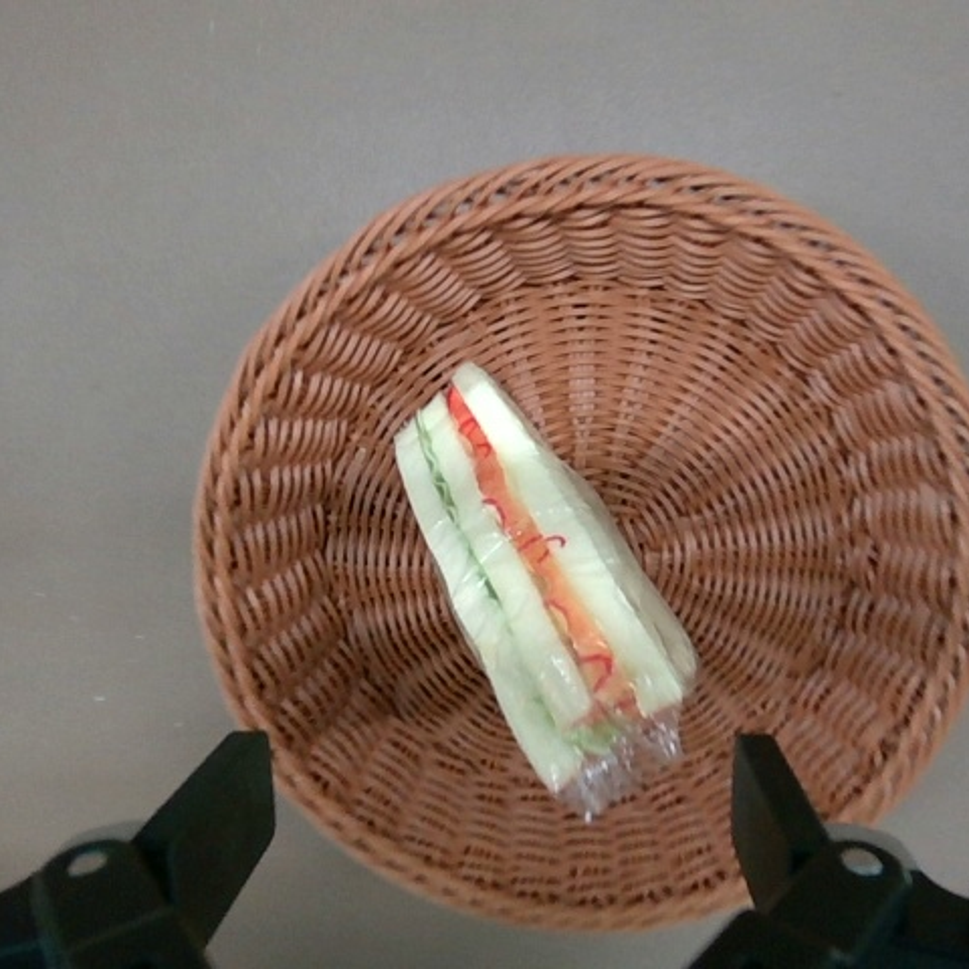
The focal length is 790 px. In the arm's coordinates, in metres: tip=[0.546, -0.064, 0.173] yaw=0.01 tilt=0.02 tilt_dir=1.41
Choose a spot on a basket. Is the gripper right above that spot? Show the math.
Basket: at (766, 408)
Where the gripper would land: (523, 638)
Offset right in the image ≈ 0.094 m
Offset up in the image ≈ 0.062 m
Image right, in the arm's axes = (cos(yaw), sin(yaw)) = (cos(0.01), sin(0.01)) = (1.000, 0.010)
Image up, in the arm's axes = (-sin(yaw), cos(yaw)) = (-0.010, 1.000)
Move = offset right × image right + offset up × image up = 0.094 × (1.000, 0.010) + 0.062 × (-0.010, 1.000) = (0.093, 0.063) m
Target = tip + move = (0.546, -0.064) + (0.093, 0.063) = (0.639, -0.001) m
Distance to move = √(0.093² + 0.063²) = 0.112 m
Lined up (within 0.02 m)? 0.112 ≥ 0.02, so no
